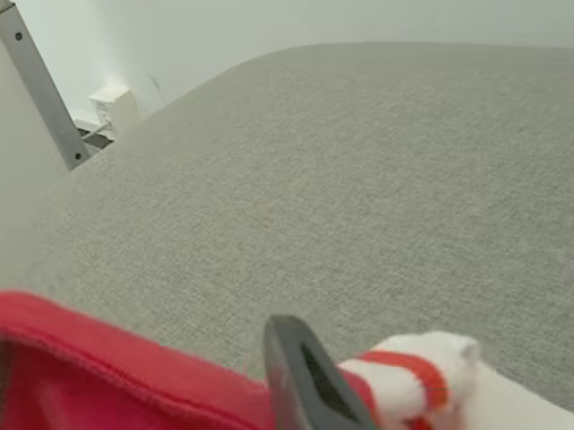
- camera range to pixel <349, 267>: 0.27m
- pixel <207, 284>–pixel <342, 72> distance: 0.22m
- depth of pixel <207, 284>: 0.30m
- pixel <342, 72> z distance from camera: 0.47m
- pixel <74, 71> depth from viewpoint: 1.11m
- farther target (pixel <28, 146>, pixel <186, 234>): pixel <28, 146>
- 3D distance between pixel <3, 158> and pixel <186, 234>: 0.80m
